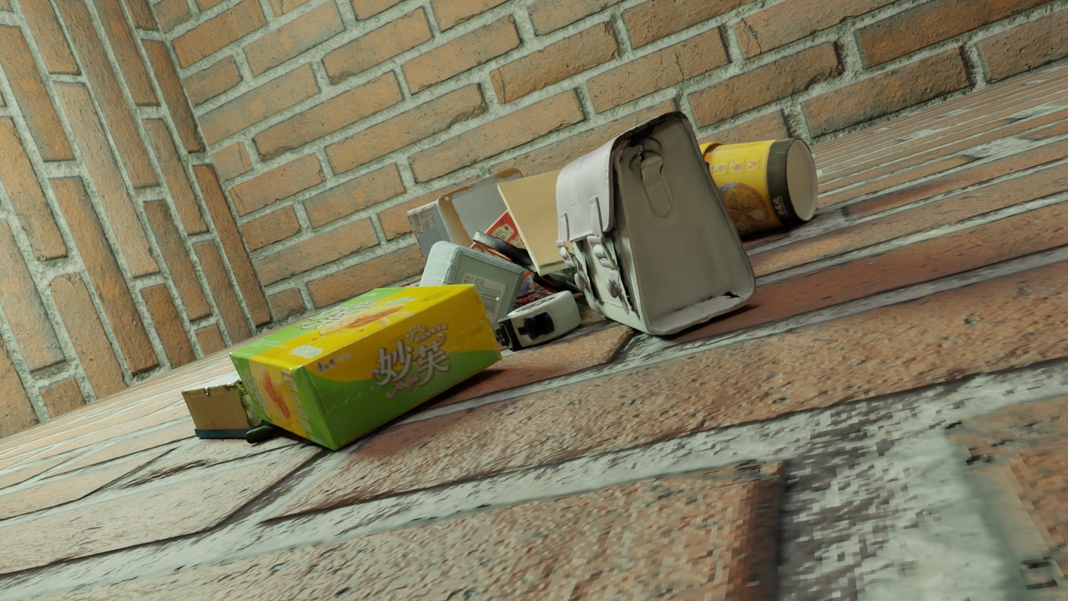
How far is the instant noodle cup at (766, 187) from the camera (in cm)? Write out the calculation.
Edges: (710, 173), (817, 174)
Real size ≈ 12.2 cm
Apparent size = √((817 − 710)² + (174 − 173)²) = 107 px
Focal length ≈ 770 px
Depth = focal length × real size / apparent size = 770 × 12.2 / 107 = 87.8 cm
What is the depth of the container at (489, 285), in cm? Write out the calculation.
Edges: (425, 262), (515, 301)
Real size ≈ 10.4 cm
Apparent size = √((515 − 425)² + (301 − 262)²) = 98 px
Depth = focal length × real size / apparent size = 770 × 10.4 / 98 = 81.7 cm
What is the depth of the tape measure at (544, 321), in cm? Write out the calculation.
Edges: (497, 339), (578, 307)
Real size ≈ 7.9 cm
Apparent size = √((578 − 497)² + (339 − 307)²) = 87 px
Depth = focal length × real size / apparent size = 770 × 7.9 / 87 = 69.9 cm
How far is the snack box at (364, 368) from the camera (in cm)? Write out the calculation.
Edges: (257, 409), (484, 306)
Real size ≈ 21.3 cm
Apparent size = √((484 − 257)² + (409 − 306)²) = 249 px
Depth = focal length × real size / apparent size = 770 × 21.3 / 249 = 65.9 cm
